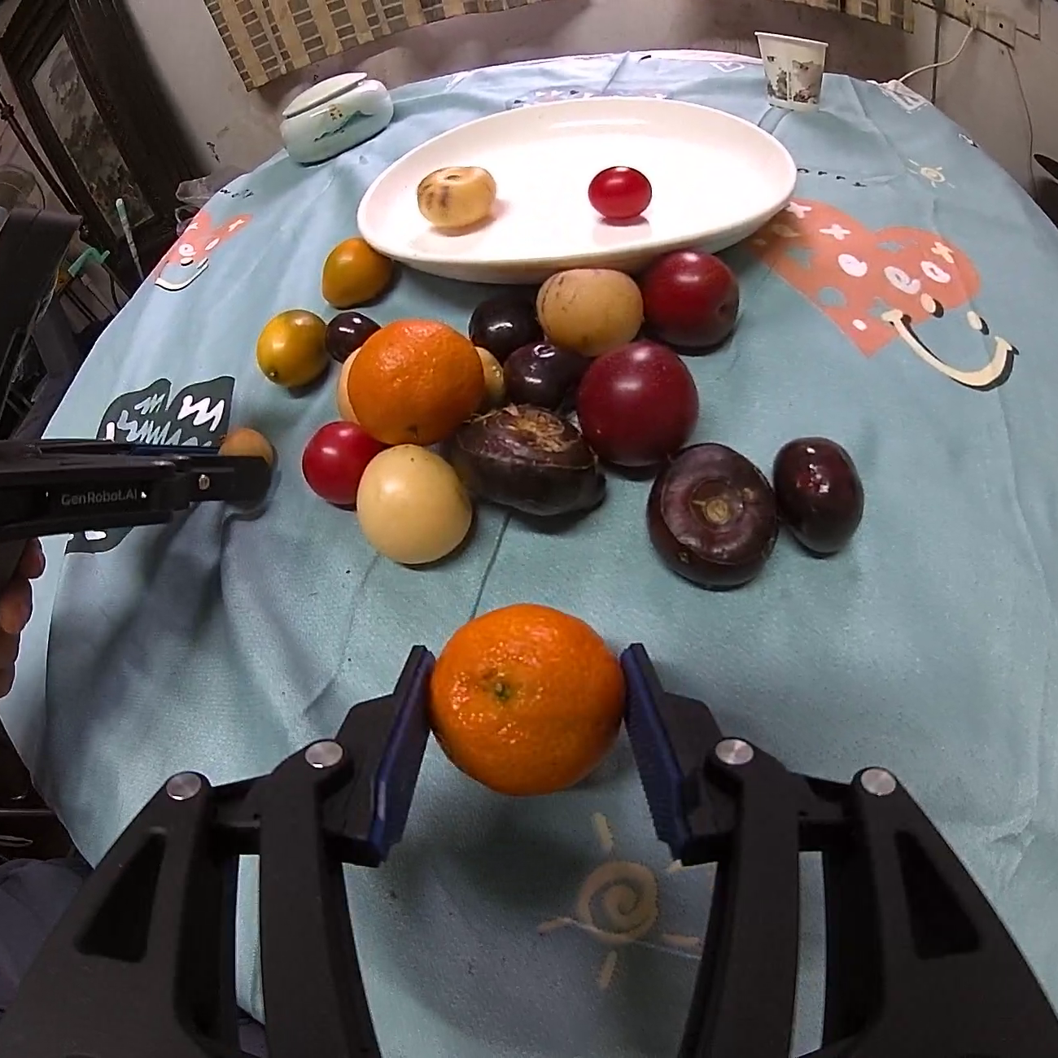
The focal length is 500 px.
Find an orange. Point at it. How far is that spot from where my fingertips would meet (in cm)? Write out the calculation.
Where the fingertips would meet: pixel (535, 670), depth ≈ 12.9 cm
Orange: pixel (526, 688), depth ≈ 9.8 cm
Ahead = object depth - fingertip depth = 9.8 - 12.9 = -3.1 cm
Right of the fingertips ≈ -0.2 cm
Down from the fingertips ≈ -0.5 cm
Distance = sqrt(ahead^2 + right^2 + down^2) = sqrt((-3.1)^2 + (-0.2)^2 + (-0.5)^2) = 3.1 cm
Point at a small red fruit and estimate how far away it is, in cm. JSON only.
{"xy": [617, 192], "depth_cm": 20.4}
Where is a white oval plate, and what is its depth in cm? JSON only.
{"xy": [716, 174], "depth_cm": 23.2}
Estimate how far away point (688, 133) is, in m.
0.250
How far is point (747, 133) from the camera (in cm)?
22.0
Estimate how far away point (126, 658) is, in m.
0.175
